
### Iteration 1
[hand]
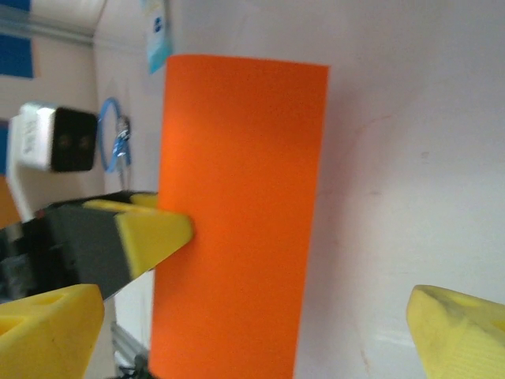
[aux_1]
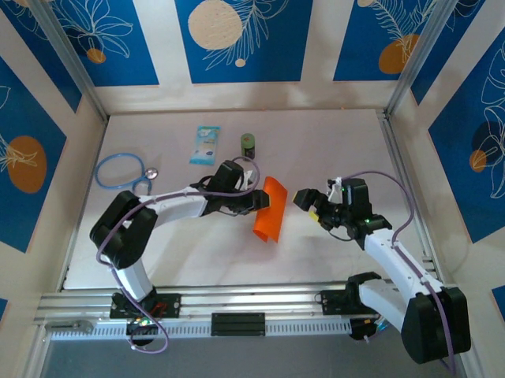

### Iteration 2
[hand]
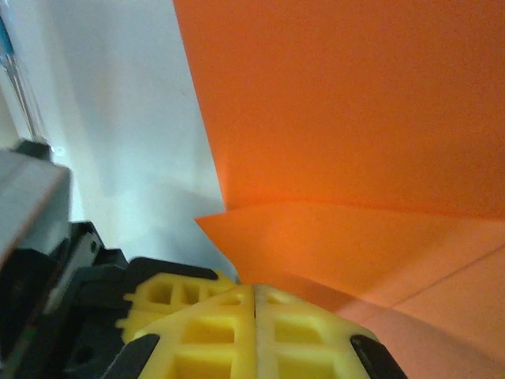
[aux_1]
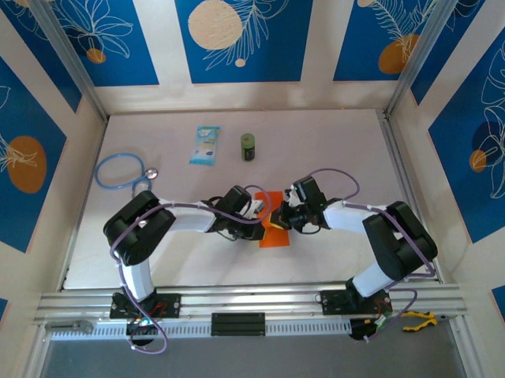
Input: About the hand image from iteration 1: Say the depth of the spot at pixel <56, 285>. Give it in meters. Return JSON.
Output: {"answer_m": 0.171}
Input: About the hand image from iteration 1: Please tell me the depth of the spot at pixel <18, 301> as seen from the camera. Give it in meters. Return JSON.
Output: {"answer_m": 0.078}
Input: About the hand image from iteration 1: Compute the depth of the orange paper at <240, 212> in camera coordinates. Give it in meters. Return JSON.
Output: {"answer_m": 0.169}
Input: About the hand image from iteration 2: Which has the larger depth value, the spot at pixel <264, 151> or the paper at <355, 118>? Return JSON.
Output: {"answer": "spot at pixel <264, 151>"}
